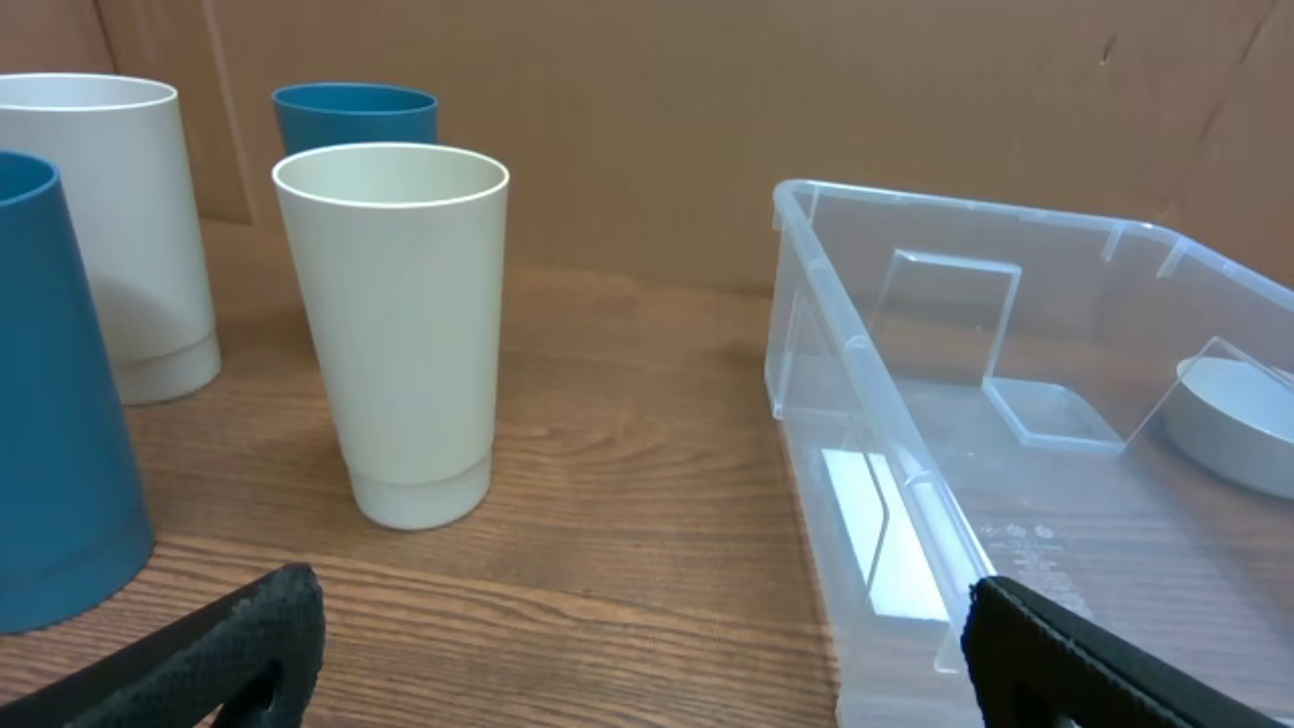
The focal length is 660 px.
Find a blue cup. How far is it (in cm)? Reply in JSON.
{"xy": [334, 114], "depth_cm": 34.3}
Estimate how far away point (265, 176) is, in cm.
60.6
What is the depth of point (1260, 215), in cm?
53.9
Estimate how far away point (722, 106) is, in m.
0.534
